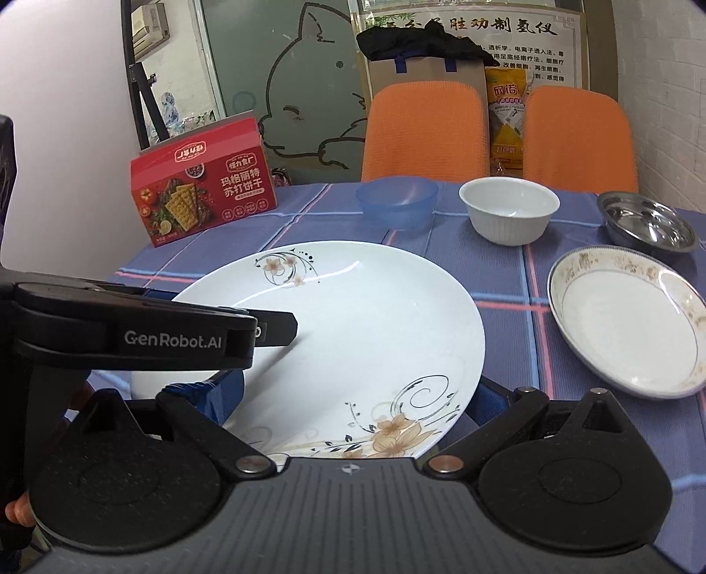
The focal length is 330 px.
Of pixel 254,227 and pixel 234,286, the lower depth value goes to pixel 234,286.
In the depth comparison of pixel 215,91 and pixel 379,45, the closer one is pixel 379,45.
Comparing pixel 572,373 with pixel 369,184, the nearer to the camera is pixel 572,373.
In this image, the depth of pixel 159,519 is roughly 3.6 centimeters.
